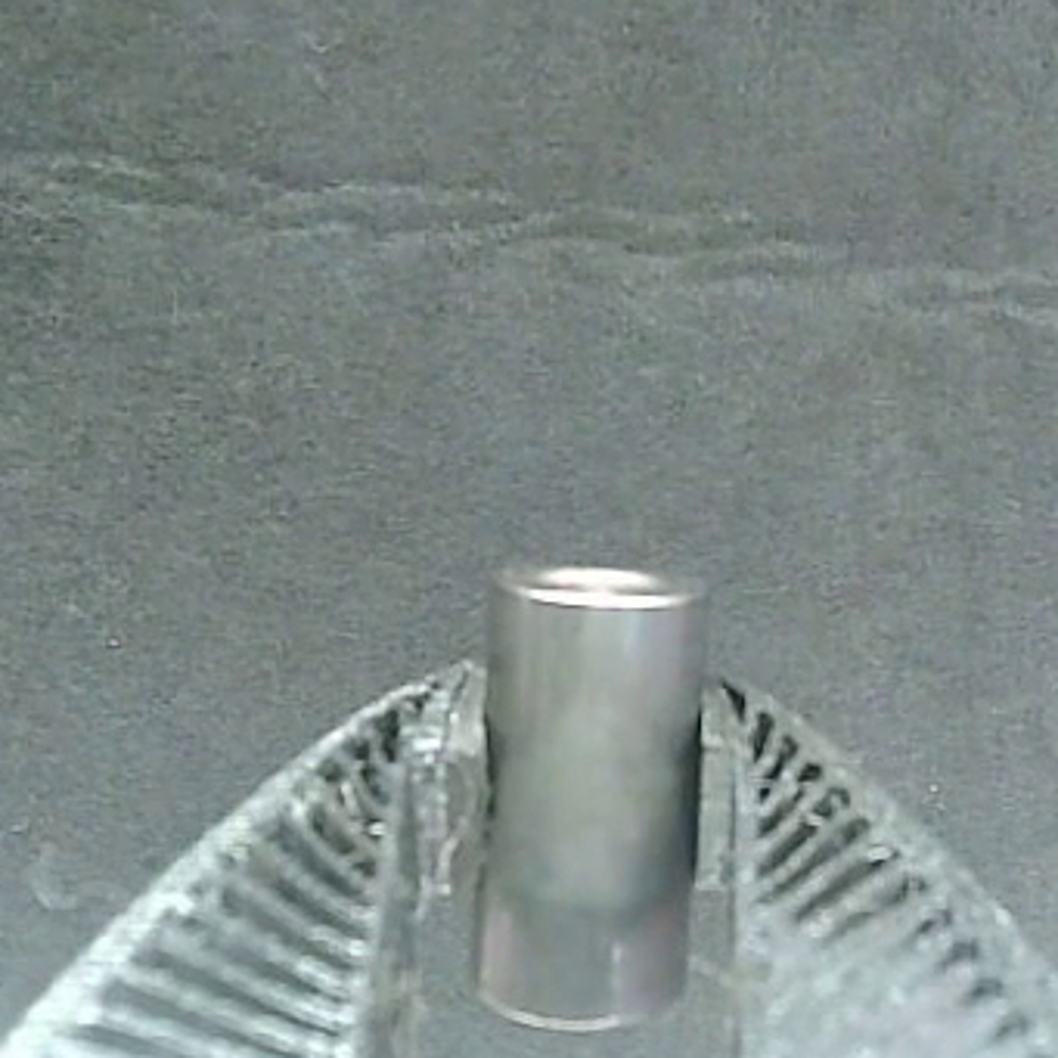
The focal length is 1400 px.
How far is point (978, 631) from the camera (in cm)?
28.5
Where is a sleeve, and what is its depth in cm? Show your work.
Location: (597, 814)
Edge pixels: (491, 794), (698, 802)
Size in pixels = sqrt((698 - 491)^2 + (802 - 794)^2) = 207 px
Real size: about 1.9 cm
Depth = focal length * real size / size in pixels = 1400 * 1.9 / 207 = 12.9 cm
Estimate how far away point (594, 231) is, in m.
0.276
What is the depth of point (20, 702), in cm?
26.9
